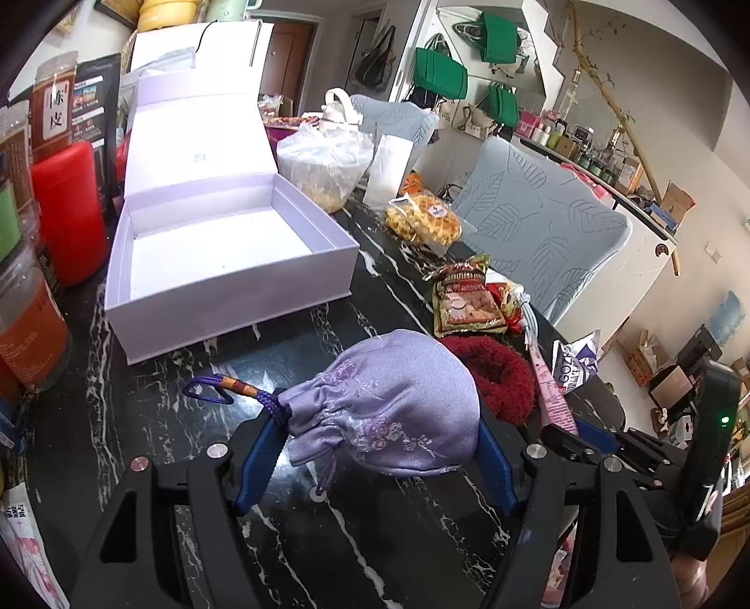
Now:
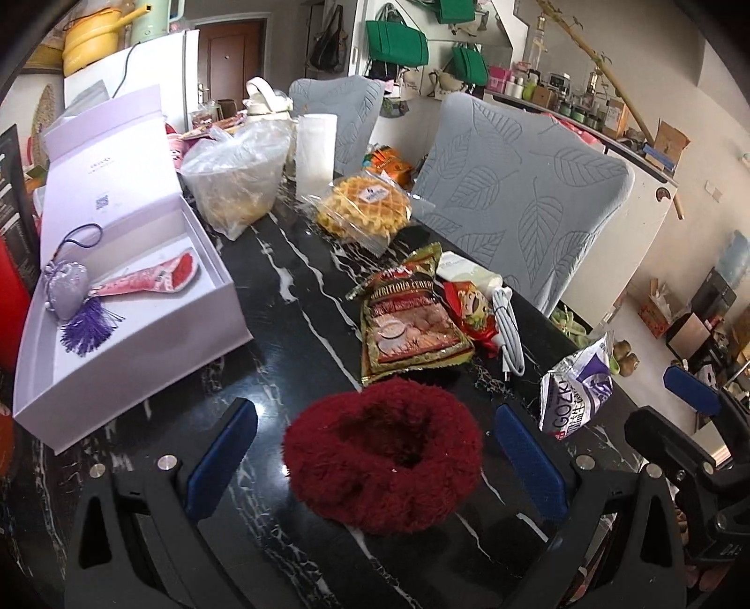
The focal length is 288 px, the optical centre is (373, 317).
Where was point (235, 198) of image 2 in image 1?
[326, 189]
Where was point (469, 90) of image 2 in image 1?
[497, 129]
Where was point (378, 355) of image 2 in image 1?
[448, 318]
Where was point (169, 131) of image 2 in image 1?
hidden
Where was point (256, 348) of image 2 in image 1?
[354, 302]
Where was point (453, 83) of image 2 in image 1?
[484, 120]
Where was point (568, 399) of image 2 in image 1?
[569, 362]
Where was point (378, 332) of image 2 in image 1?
[449, 303]
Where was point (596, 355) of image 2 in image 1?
[586, 345]
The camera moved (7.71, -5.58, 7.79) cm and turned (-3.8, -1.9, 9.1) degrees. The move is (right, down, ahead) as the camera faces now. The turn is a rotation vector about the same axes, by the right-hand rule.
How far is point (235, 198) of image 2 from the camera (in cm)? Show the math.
In image 1: (326, 189)
Lens distortion: too large to triangulate
Depth by eye ≈ 28.5 cm
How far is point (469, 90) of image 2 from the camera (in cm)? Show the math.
In image 1: (497, 129)
Lens distortion: too large to triangulate
Depth by eye ≈ 180.3 cm
